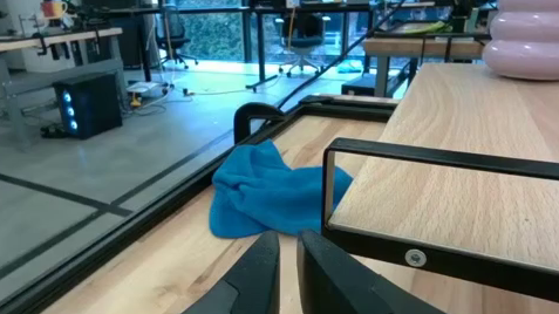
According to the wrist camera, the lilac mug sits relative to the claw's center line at 2.9 in up.
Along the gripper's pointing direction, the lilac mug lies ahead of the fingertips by 10.3 in.
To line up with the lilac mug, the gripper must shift right.
